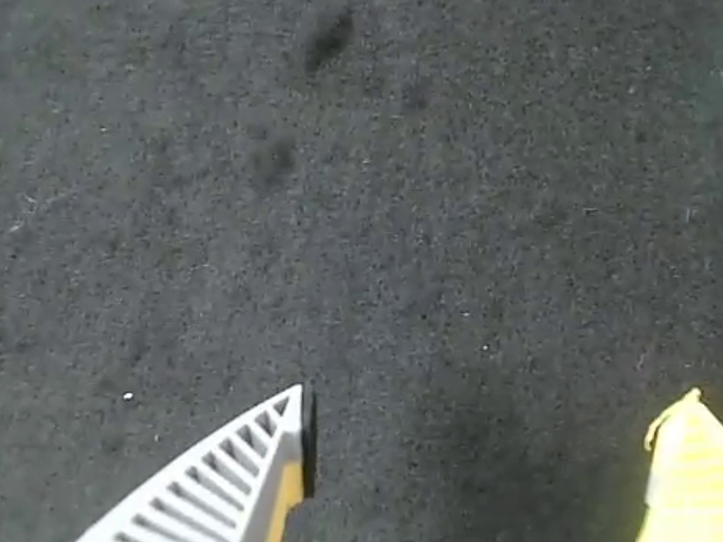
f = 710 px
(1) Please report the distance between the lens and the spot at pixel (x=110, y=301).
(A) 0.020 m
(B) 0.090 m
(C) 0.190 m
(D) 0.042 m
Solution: C
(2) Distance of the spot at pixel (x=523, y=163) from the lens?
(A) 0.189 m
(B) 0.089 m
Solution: A
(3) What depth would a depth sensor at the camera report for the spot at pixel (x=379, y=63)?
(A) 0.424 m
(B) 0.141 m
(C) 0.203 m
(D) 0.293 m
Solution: C
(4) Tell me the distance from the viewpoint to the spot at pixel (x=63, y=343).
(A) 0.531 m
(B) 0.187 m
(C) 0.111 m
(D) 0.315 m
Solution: B
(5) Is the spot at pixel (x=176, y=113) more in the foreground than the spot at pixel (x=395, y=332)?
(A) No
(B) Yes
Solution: A
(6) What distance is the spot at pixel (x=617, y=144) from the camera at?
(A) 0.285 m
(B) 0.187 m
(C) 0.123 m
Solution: B
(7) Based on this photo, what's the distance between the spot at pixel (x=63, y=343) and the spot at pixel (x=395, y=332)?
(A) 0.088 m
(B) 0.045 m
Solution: A
